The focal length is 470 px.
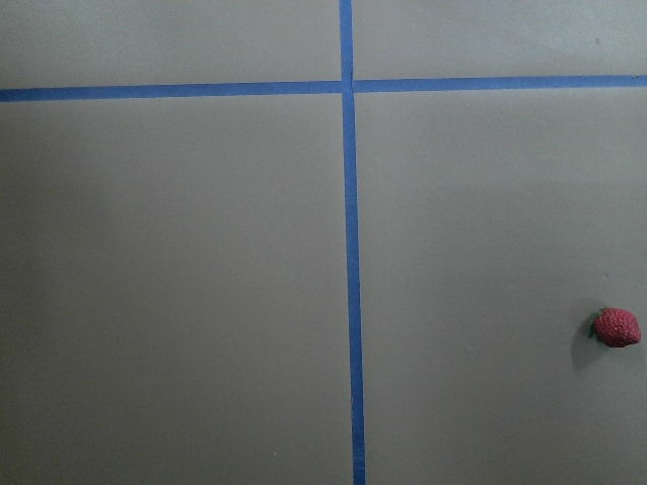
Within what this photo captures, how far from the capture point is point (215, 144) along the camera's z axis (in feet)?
1.220

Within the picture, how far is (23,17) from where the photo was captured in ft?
1.208

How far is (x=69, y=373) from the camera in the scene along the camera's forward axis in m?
0.372

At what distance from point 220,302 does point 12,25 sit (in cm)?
27.4

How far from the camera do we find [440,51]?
1.227ft

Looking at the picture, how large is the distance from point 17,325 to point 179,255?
140 mm

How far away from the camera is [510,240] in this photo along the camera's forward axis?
1.238ft

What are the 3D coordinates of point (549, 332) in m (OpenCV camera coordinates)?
(0.182, 0.071, 0.379)

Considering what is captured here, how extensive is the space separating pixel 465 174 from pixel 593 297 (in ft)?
0.474

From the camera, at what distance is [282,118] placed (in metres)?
0.372

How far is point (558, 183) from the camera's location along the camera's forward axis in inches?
14.86

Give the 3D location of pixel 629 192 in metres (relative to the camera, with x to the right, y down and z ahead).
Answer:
(0.247, -0.043, 0.379)

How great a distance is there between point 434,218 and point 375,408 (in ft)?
0.523

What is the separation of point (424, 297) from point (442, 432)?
0.110 m

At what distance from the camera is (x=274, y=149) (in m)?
0.373

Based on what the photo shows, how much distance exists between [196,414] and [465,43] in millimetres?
365

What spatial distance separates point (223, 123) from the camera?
1.220ft

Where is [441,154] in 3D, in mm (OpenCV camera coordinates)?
(93, -73, 375)
